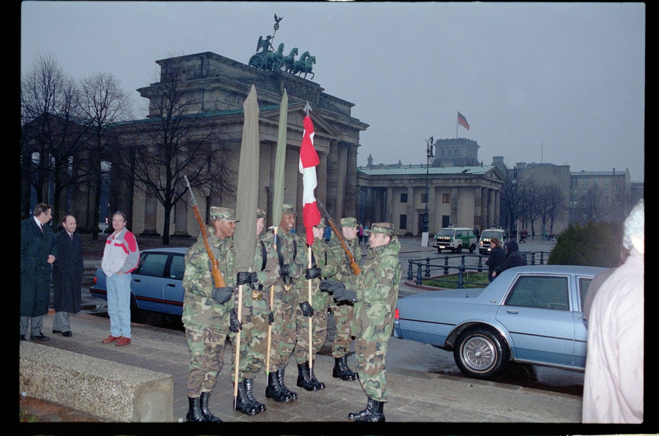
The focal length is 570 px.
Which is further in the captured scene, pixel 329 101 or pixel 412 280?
pixel 329 101

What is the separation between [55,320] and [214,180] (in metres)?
23.0

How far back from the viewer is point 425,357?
8961 mm

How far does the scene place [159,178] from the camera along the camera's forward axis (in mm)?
33438

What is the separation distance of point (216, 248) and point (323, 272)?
1.68 m

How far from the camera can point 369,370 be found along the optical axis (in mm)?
5375

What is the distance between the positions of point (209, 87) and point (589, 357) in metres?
37.6

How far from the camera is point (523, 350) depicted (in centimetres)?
695

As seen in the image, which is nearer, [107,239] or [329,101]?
[107,239]

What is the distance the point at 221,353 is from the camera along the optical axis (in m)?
5.41

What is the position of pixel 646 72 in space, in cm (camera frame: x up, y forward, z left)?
(134, 527, -293)

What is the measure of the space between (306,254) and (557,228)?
7958 centimetres

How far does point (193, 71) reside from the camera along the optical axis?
39.8 metres

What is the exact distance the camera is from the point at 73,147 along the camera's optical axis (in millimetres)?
28312

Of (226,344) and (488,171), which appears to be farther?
(488,171)

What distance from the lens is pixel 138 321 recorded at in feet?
36.3

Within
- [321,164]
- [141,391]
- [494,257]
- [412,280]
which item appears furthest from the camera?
[321,164]

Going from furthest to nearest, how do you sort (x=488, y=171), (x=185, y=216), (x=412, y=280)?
(x=488, y=171)
(x=185, y=216)
(x=412, y=280)

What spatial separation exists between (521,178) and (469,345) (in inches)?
2866

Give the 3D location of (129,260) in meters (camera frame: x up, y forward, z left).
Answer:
(-0.62, 8.35, 2.92)

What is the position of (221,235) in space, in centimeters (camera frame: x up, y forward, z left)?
(-17, 559, 106)

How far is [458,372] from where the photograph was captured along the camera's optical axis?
804cm

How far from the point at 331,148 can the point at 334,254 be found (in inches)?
1763
